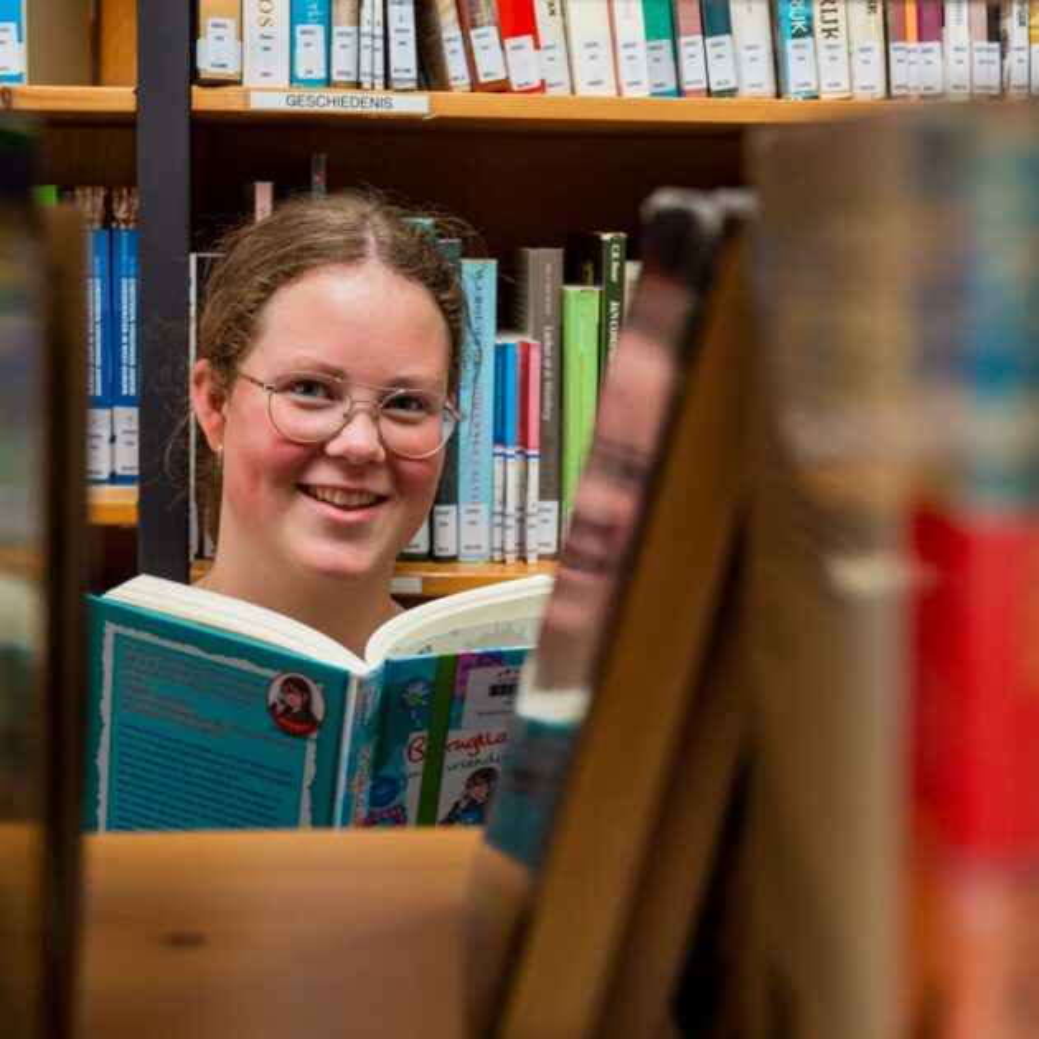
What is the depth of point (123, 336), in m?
2.20
